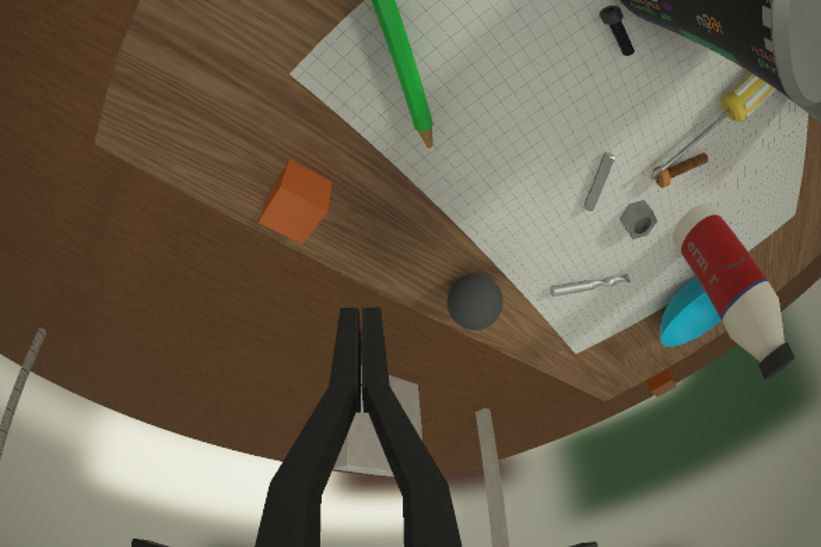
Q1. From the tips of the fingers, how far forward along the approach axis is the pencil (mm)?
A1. 104 mm

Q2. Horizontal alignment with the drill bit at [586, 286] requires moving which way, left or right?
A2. Right

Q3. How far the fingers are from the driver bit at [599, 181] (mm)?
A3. 186 mm

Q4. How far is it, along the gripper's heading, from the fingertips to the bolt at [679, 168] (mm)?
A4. 105 mm

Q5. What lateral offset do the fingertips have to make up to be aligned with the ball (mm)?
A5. Right 75 mm

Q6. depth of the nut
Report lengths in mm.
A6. 213 mm

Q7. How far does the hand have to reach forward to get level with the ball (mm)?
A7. 81 mm

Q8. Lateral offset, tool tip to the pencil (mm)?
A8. Right 14 mm

